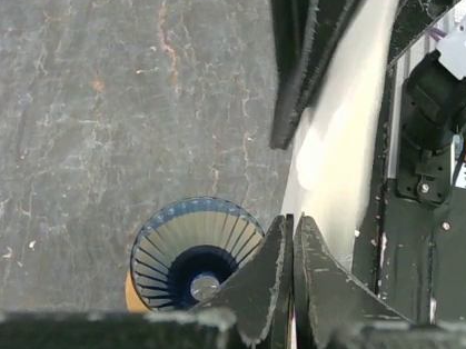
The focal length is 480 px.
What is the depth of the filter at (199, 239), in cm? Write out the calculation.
Physical size ≈ 9.6 cm
Edge pixels: (140, 297), (235, 205)
Size in pixels = √((235 − 140)² + (297 − 205)²) = 132 px
Distance from the camera = focal length × physical size / size in pixels = 480 × 9.6 / 132 = 34.9 cm
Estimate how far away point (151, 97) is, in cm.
64.6
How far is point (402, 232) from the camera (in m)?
0.58
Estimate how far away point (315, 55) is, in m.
0.17
